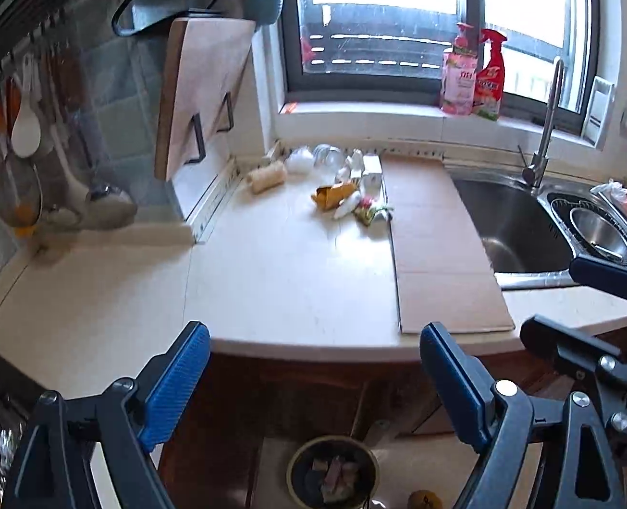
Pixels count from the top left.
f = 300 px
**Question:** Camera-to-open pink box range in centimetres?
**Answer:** I can't answer that: there isn't an open pink box in the photo.

**Question:** At which pixel can you see a round bin, and how far away, in centimetres?
**Answer:** (333, 474), 74.3 cm

